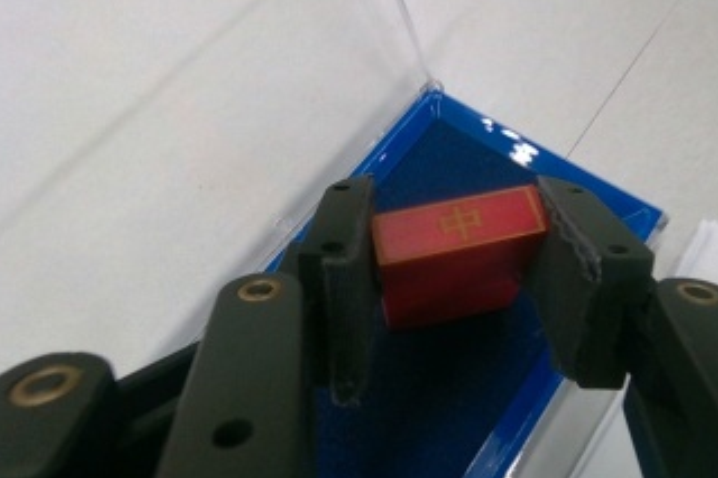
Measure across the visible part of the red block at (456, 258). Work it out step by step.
True size ≈ 2.9 cm
Endpoints: (381, 273), (540, 242)
Size in pixels = √((540 − 381)² + (273 − 242)²) = 162 px
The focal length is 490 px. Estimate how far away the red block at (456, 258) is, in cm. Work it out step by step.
Distance from the camera = focal length × true size ÷ size in pixels = 490 × 2.9 ÷ 162 = 8.8 cm
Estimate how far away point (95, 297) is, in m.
0.152
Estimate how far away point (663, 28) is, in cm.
18.9
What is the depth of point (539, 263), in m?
0.092
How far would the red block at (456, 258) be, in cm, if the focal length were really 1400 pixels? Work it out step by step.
Distance from the camera = focal length × true size ÷ size in pixels = 1400 × 2.9 ÷ 162 = 25.1 cm
